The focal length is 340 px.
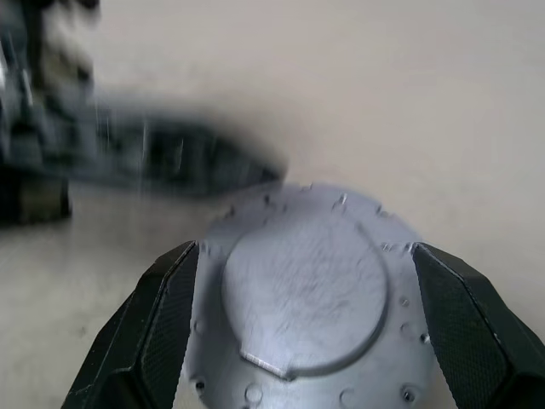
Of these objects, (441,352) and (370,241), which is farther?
(370,241)

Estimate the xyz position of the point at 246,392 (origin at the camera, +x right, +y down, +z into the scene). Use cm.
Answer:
(-0.6, 5.0, 8.9)

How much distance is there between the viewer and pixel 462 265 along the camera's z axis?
0.282 ft

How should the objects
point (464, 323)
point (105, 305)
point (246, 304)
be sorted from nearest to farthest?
point (464, 323) → point (246, 304) → point (105, 305)

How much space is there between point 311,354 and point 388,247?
1.65 inches

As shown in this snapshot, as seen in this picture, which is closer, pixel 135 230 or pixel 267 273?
pixel 267 273

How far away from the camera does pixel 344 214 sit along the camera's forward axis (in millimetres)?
116

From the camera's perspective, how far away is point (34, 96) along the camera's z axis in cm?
10.3

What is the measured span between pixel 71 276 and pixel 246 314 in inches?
4.46

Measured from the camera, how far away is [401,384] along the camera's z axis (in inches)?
3.48

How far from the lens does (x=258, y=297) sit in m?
0.100

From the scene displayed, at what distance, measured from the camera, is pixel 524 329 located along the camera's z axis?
0.067 m

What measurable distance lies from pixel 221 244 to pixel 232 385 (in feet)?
0.140

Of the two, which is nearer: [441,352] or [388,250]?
[441,352]

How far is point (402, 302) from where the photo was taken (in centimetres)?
9.9

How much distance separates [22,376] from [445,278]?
0.542ft

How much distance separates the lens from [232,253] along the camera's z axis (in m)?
0.110

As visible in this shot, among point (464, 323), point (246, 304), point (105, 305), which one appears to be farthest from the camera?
point (105, 305)

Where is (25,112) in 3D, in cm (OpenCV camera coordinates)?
(-7.4, -2.8, 10.1)

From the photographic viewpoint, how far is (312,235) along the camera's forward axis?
4.38 inches

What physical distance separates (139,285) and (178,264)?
0.047ft

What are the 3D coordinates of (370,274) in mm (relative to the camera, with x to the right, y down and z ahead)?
(30, 21, 101)

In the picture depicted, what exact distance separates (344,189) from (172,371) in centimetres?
8.2
